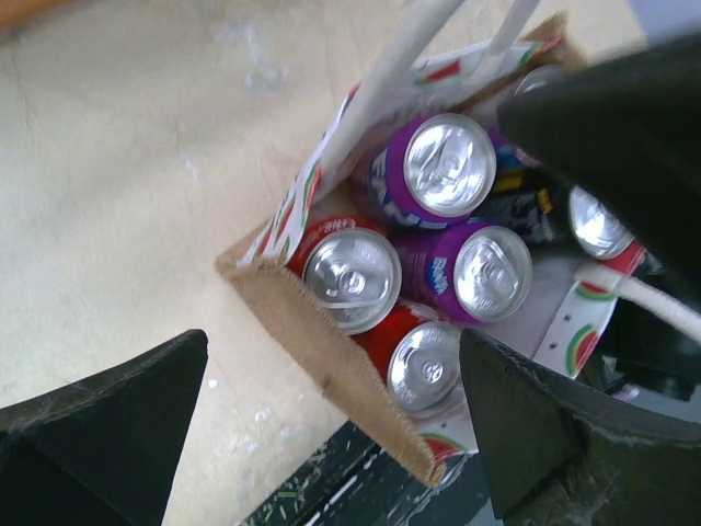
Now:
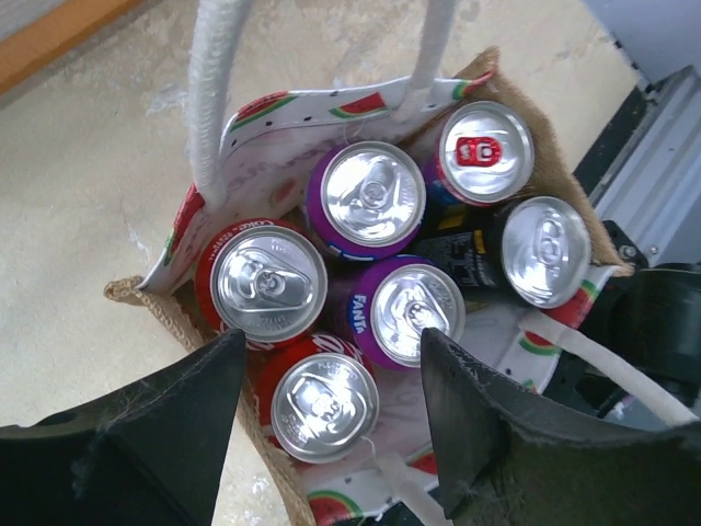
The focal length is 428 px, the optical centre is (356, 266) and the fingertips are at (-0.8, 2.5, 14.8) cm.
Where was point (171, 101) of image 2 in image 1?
[239, 35]
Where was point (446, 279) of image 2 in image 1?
[515, 240]
